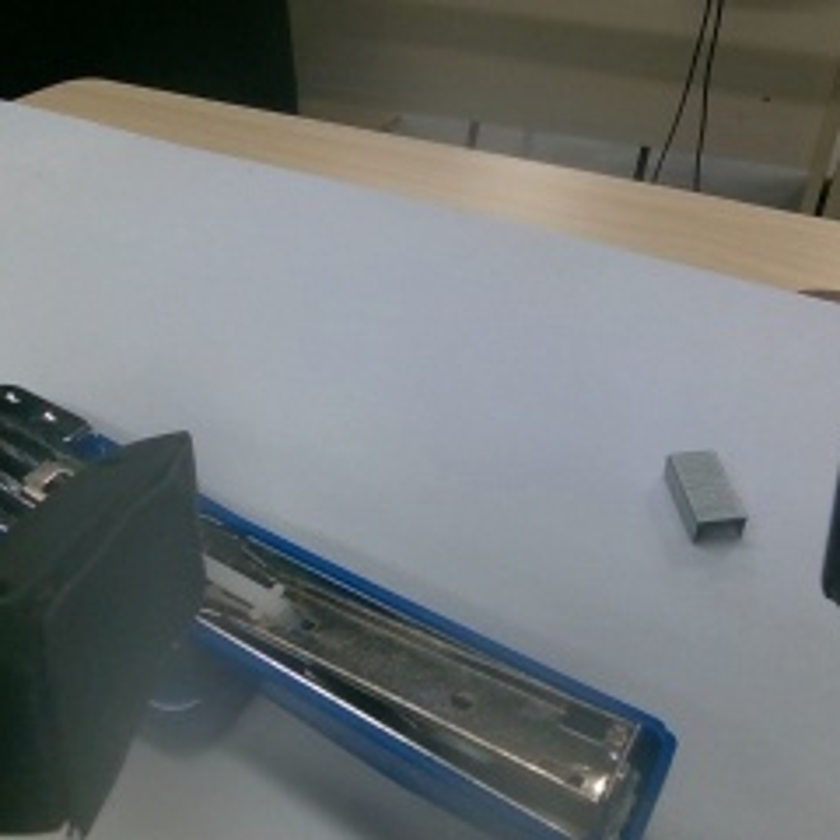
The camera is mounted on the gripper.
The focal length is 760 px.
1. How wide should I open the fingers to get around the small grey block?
roughly 14mm
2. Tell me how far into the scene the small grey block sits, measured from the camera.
roughly 187mm
